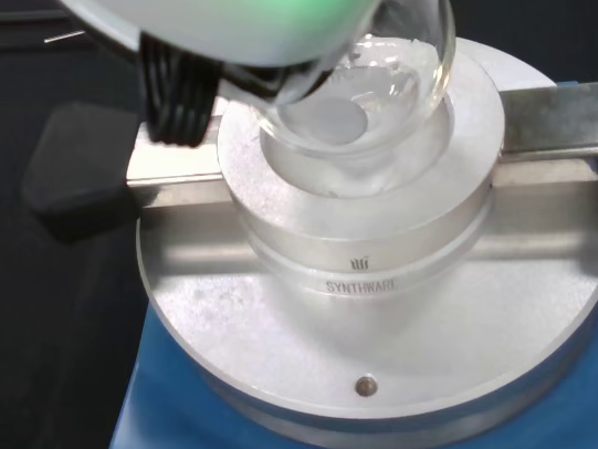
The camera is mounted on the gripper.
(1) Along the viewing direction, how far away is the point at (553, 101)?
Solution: 18.5 centimeters
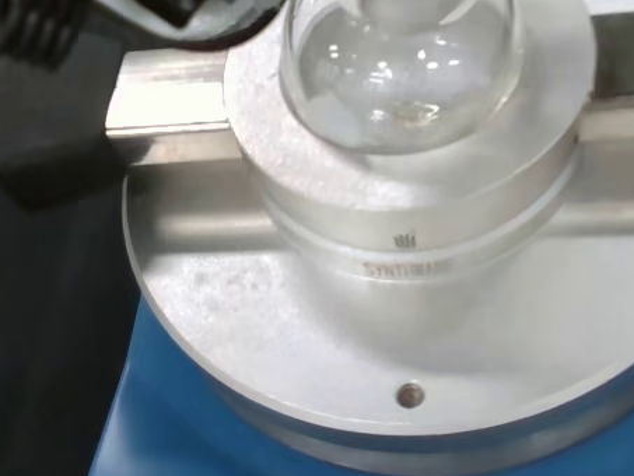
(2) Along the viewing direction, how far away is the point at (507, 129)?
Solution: 16.6 centimeters
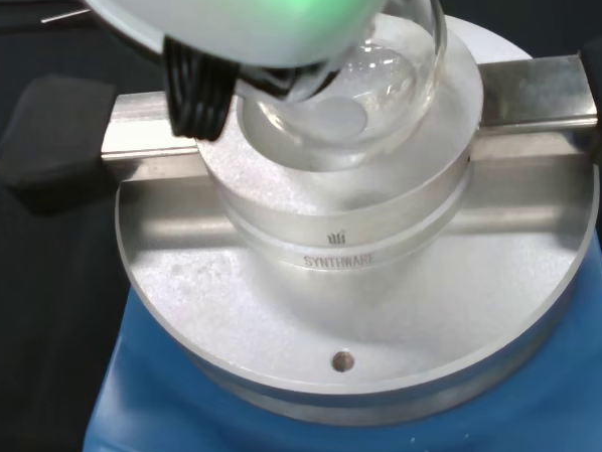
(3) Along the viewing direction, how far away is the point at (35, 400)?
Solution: 25.5 centimeters
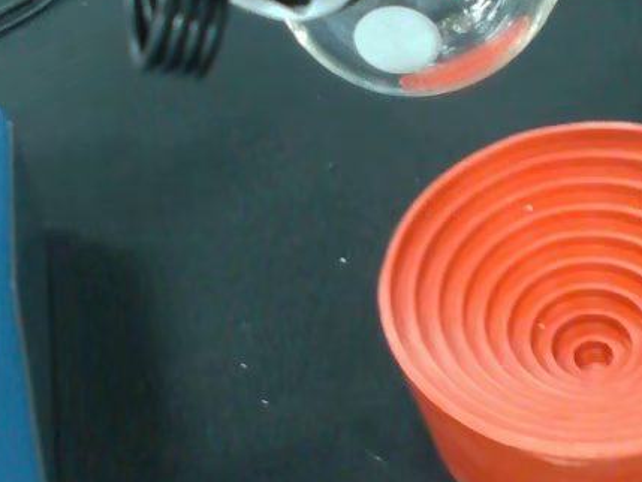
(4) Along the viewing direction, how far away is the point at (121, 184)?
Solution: 36.7 centimeters
